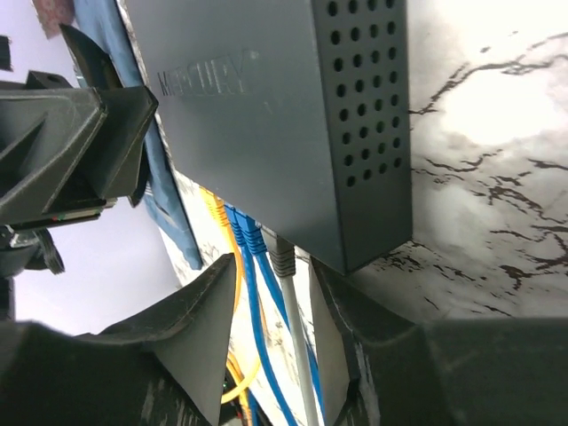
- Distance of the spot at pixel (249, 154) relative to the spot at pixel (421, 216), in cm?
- 5.4 cm
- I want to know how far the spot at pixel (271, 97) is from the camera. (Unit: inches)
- 3.4 in
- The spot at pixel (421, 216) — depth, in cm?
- 9.2 cm
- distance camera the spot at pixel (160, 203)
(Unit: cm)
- 43.7 cm
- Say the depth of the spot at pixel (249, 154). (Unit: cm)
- 11.0 cm
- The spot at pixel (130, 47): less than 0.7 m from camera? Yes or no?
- yes
